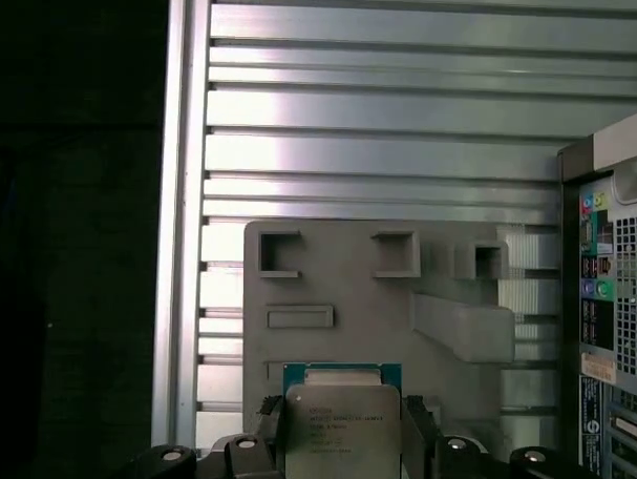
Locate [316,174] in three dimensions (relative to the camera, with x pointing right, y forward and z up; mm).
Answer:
(-2, 366, 56)

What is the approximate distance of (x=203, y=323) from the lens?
356 mm

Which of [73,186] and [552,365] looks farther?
[73,186]

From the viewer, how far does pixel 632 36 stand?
37.9 cm

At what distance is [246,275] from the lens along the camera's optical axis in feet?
1.16

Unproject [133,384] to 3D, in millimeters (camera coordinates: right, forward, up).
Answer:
(-519, 1150, -408)

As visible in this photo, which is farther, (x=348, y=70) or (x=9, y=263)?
(x=9, y=263)

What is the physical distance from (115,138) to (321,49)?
1.00 metres

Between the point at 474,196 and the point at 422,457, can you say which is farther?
the point at 474,196

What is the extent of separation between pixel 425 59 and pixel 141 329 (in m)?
1.07

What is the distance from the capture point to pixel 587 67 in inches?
14.77

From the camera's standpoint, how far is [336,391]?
15.2 cm

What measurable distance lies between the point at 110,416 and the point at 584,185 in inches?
49.61

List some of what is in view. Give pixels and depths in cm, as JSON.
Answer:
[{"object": "grey fixture", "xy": [345, 280], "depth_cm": 35.3}, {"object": "cpu", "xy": [340, 438], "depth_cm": 15.1}]

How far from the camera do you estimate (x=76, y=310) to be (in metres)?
1.16

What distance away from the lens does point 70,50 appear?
1193 mm

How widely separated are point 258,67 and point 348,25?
89 mm

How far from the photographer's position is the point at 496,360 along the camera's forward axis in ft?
0.70
